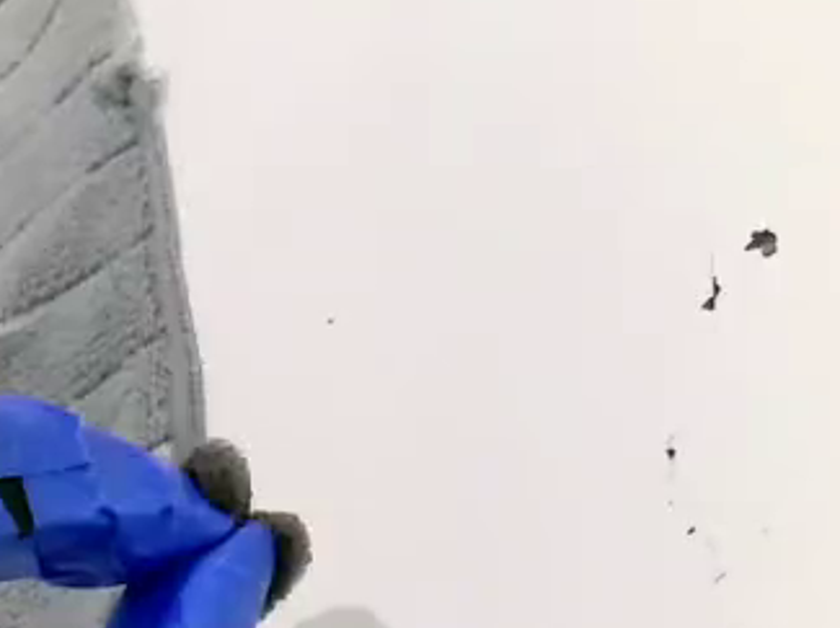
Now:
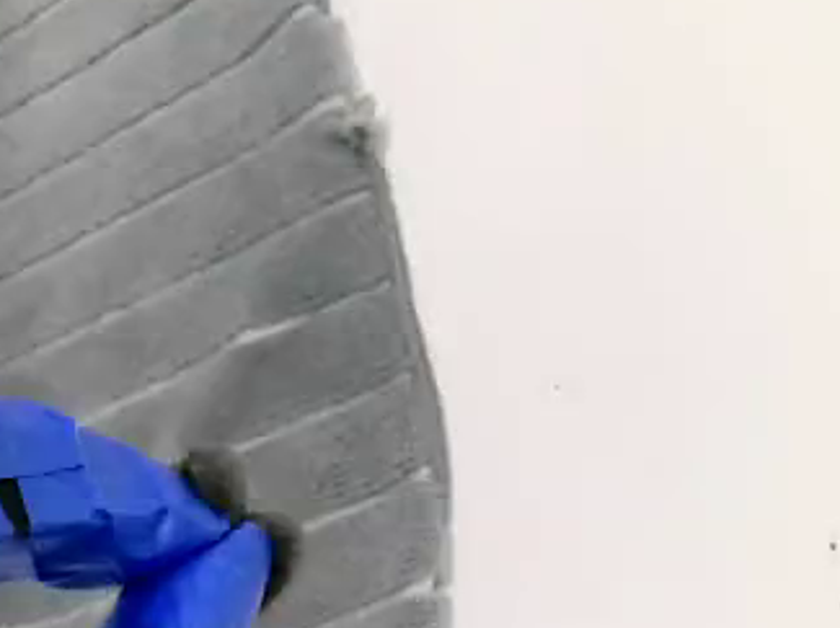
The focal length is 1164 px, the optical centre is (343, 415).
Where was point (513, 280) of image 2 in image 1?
[280, 204]
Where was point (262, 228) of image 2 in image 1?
[26, 215]
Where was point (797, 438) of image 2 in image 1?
[613, 310]
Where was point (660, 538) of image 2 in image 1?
[447, 481]
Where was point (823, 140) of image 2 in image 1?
out of view
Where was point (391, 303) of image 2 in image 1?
[146, 260]
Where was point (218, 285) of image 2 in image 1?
out of view
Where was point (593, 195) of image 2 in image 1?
[369, 87]
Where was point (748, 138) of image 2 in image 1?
out of view
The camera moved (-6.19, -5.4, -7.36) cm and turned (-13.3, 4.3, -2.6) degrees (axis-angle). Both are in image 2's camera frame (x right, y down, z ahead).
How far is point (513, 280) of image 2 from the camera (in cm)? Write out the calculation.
In image 1: (280, 204)
Lens distortion: small
Corrected for the turn = (280, 204) rotated by (13.3, -4.3, 2.6) degrees = (200, -101)
Shift in y = -101 − 280 = -381 px
Pixels from centre = -101 − 415 = -516 px
Depth = (focal length × move down − pixels from centre × move ahead) / shift = (1164 × (-5.4) − (-516) × (-7.36)) / (-381) = (-6285.6 − 3797.76) / (-381) = -10083.36 / (-381) = 26.5 cm
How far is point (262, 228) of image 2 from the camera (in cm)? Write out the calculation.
In image 1: (26, 215)
Lens distortion: small
Corrected for the turn = (26, 215) rotated by (13.3, -4.3, 2.6) degrees = (-81, -108)
Shift in x = -81 − 262 = -343 px
Pixels from centre = -81 − 343 = -424 px
Depth = (focal length × move right − pixels from centre × move ahead) / shift = (1164 × (-6.19) − (-424) × (-7.36)) / (-343) = (-7205.16 − 3120.64) / (-343) = -10325.8 / (-343) = 30.1 cm
